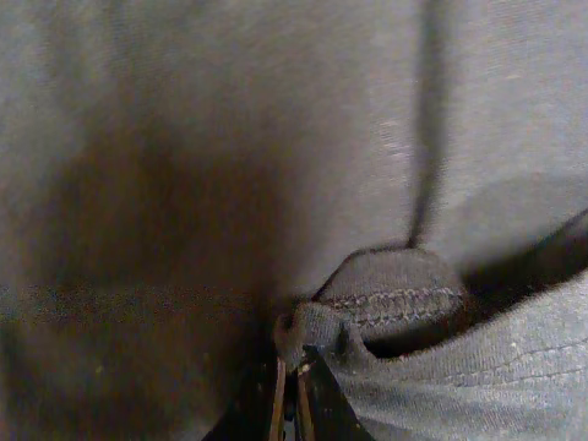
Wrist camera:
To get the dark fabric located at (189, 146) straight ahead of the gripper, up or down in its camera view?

Up

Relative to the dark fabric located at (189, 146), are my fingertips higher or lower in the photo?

Lower

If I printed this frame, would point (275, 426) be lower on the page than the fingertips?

Yes

